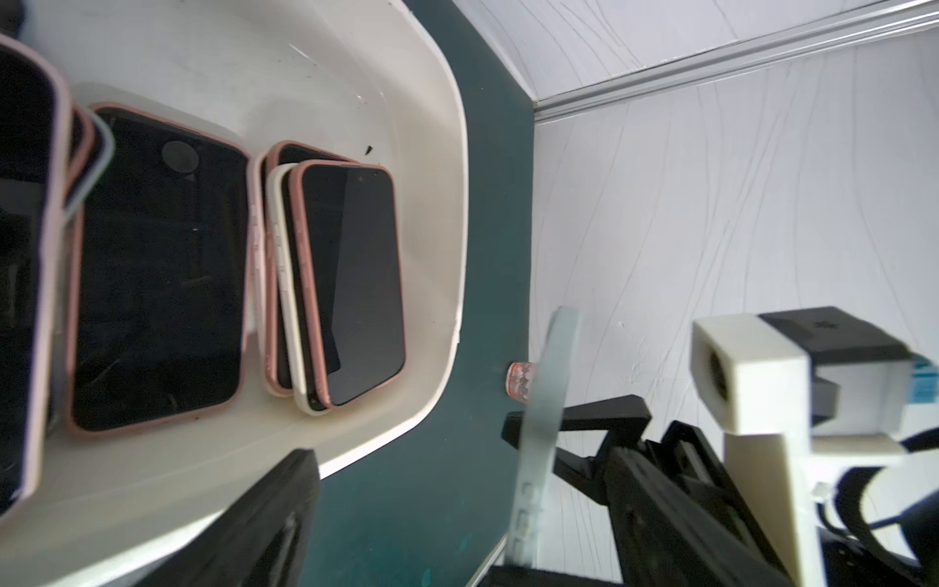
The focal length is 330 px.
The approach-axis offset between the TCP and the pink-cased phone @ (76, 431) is 4.2 cm.
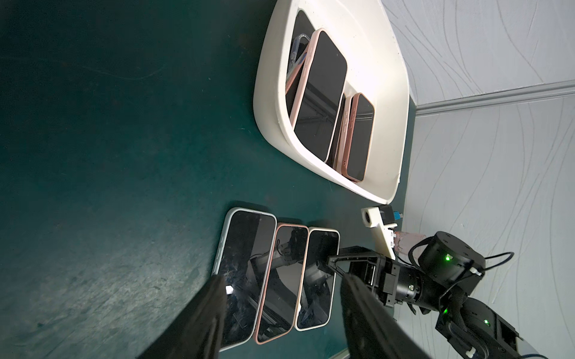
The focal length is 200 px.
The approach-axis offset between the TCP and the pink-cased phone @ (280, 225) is 15.8 cm.
